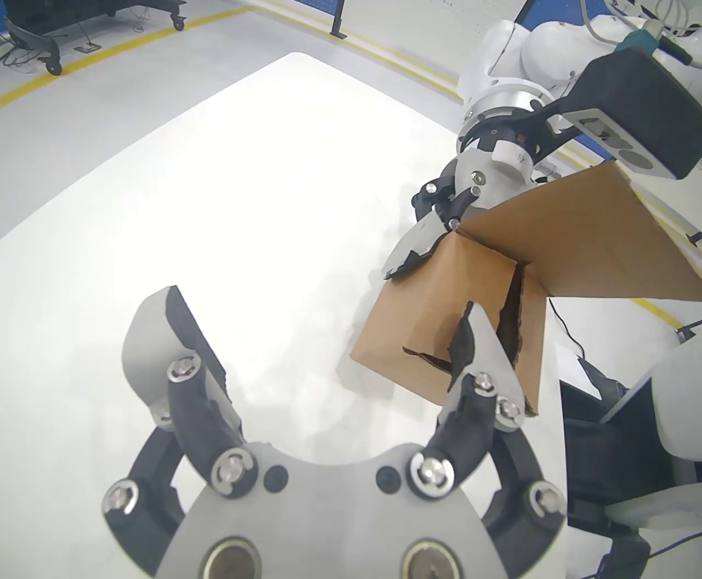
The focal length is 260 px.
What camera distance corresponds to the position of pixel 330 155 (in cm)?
38.9

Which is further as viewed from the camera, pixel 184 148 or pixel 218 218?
pixel 184 148

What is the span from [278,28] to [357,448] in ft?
10.51

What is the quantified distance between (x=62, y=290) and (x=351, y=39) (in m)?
3.36

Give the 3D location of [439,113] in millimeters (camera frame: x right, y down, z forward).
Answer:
(861, -1497, 2110)

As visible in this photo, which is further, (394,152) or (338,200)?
(394,152)

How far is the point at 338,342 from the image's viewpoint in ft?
0.82

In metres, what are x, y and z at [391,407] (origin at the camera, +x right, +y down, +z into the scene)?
(0.051, 0.101, 0.235)

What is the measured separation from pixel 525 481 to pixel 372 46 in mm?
3420

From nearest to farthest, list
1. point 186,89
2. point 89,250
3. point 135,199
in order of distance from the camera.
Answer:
1. point 89,250
2. point 135,199
3. point 186,89

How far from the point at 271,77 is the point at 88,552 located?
24.78 inches

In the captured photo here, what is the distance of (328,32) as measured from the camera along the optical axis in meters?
2.41

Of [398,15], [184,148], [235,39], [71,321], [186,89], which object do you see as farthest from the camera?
[398,15]

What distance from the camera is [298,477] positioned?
5.3 centimetres

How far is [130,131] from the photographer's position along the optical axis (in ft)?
3.79

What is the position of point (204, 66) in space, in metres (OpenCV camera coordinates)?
(-0.834, -1.452, 1.577)

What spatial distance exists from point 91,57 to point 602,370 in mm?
3266

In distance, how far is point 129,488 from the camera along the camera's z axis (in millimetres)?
61

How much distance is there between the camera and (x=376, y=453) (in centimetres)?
21.3

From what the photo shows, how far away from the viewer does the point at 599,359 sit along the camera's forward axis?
1.21 metres

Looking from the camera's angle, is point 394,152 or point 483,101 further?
point 394,152

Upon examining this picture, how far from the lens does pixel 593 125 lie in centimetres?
12.1

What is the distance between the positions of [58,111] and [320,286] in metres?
1.77
